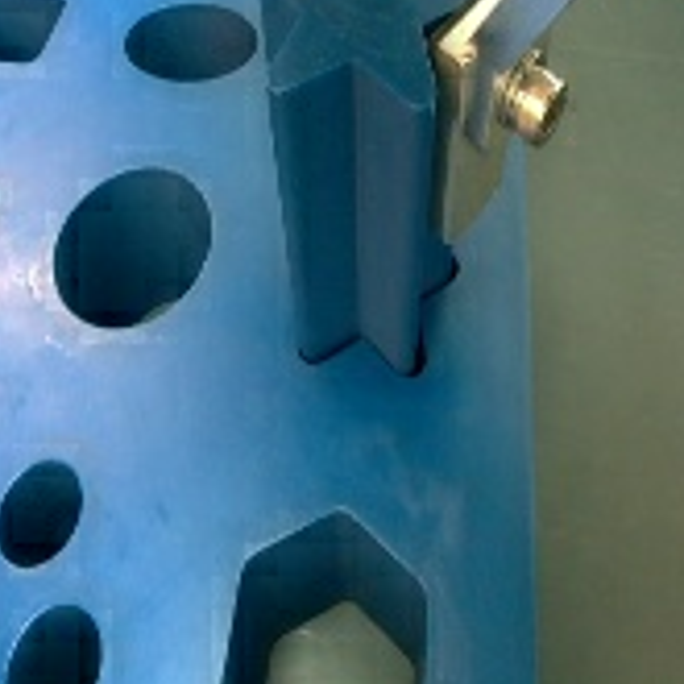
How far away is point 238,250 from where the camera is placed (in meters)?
0.179

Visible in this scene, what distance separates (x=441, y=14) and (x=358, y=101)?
0.73 inches

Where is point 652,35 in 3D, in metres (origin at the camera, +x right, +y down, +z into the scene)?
(0.146, -0.108, 0.290)

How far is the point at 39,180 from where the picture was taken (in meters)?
0.192

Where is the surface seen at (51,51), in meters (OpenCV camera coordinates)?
(-0.098, -0.074, 0.216)

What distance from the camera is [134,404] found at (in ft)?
0.524

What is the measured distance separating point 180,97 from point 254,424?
9.3cm

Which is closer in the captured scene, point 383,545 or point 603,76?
point 383,545

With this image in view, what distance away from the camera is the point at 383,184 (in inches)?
4.77

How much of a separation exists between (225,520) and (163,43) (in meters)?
0.144

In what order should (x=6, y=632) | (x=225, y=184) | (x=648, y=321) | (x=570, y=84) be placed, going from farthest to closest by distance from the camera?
(x=570, y=84) > (x=648, y=321) > (x=225, y=184) > (x=6, y=632)

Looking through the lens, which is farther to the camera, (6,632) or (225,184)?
(225,184)

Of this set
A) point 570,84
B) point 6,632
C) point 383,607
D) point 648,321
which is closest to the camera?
point 6,632

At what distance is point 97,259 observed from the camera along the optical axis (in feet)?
0.657

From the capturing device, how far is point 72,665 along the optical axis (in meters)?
0.150

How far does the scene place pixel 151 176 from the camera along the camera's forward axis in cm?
19.4

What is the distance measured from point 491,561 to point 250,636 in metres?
0.057

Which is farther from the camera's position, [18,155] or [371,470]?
[18,155]

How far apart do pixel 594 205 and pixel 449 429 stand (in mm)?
131

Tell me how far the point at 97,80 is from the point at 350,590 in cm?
14.4

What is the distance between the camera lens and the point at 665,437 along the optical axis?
0.207 meters

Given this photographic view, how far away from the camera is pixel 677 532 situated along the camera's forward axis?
0.194m

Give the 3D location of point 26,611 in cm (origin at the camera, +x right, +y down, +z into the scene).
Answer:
(-6.6, 4.2, 14.0)
